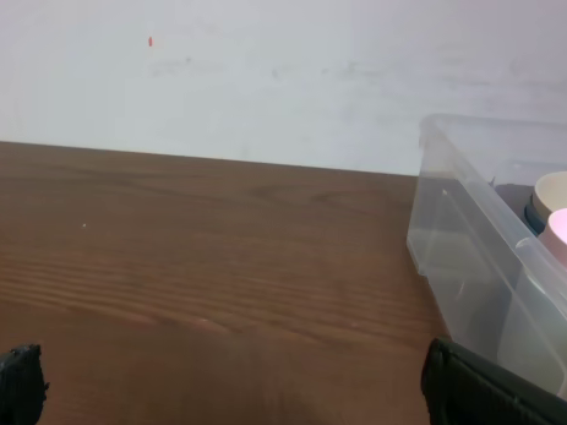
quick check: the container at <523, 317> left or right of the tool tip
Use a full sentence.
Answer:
In the photo, the container at <523, 317> is found to the right of the gripper.
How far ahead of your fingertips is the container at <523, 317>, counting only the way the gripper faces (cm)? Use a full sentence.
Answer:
Moving straight along its axis, the tool tip reaches the level of the container at <523, 317> after 10 centimetres.
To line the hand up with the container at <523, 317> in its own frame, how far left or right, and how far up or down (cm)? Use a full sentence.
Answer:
The alignment correction needed for the container at <523, 317> in the gripper's frame is 16 centimetres to the right and 7 centimetres down.
